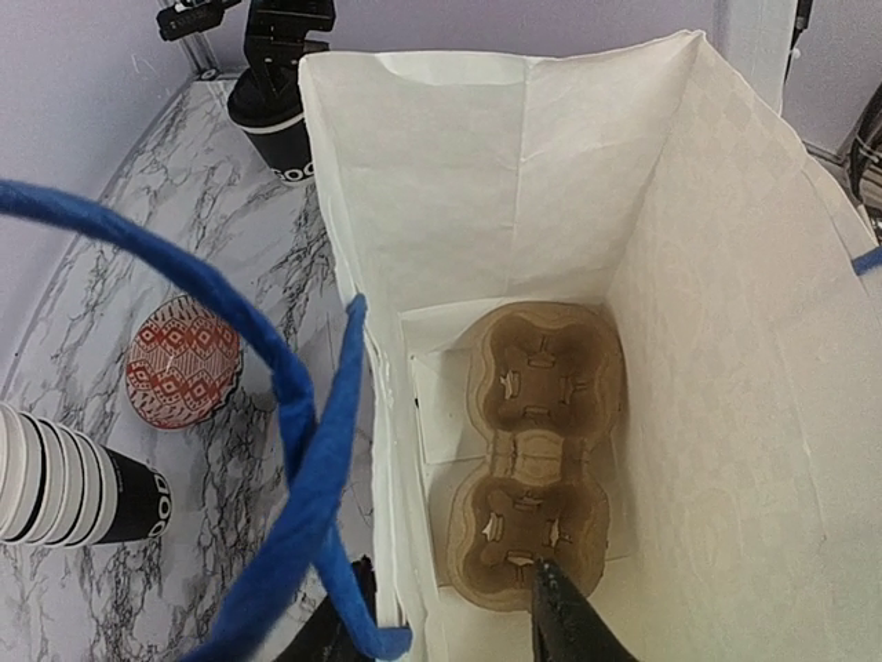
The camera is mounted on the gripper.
gripper too close to the cardboard carrier at (538,455). which way should it move sideways, left or right?
Left

As the image shows it, is the cardboard carrier at (538,455) left or right of the patterned bowl at (183,362)?
Right

Is it true that advancing the gripper 350 millimeters would make its fingertips undershoot the cardboard carrier at (538,455)? (yes/no)
No

